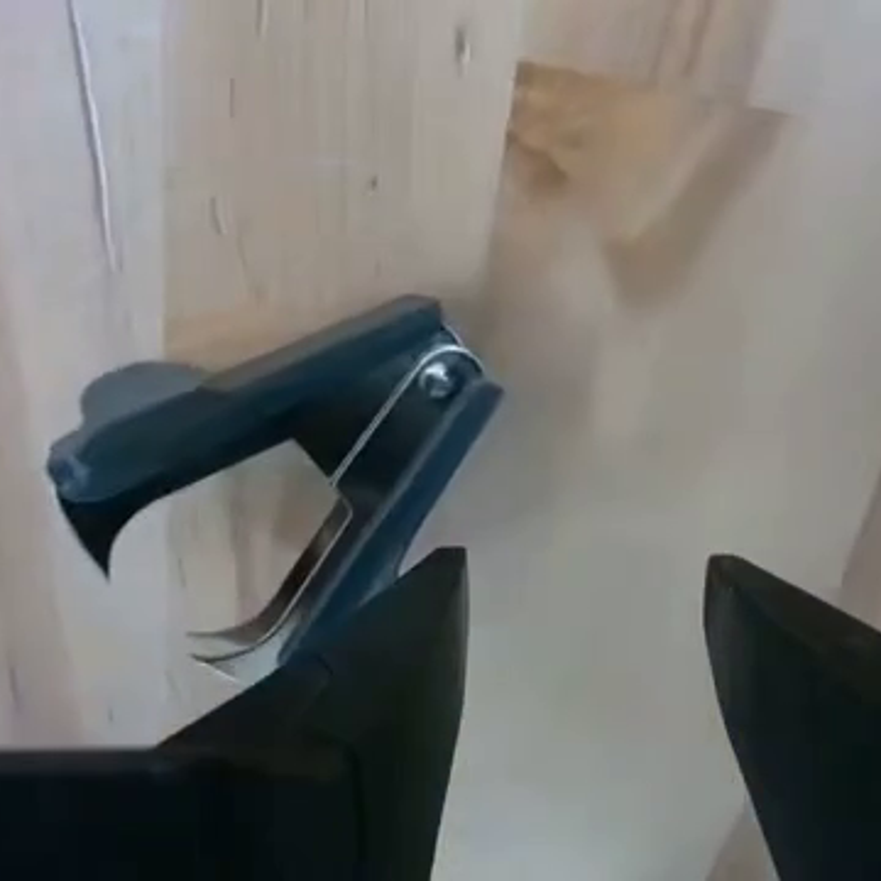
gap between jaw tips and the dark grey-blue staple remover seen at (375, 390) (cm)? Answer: 4.1 centimetres
